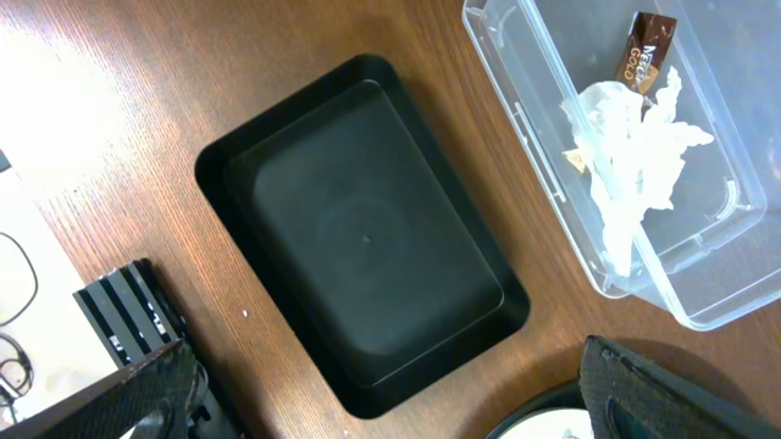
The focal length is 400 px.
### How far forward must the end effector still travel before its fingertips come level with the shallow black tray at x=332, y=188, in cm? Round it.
27cm.

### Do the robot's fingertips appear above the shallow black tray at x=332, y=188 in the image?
No.

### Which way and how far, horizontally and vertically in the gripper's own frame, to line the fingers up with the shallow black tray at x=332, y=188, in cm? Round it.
Left 5cm; down 6cm.

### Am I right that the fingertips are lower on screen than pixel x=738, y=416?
No.

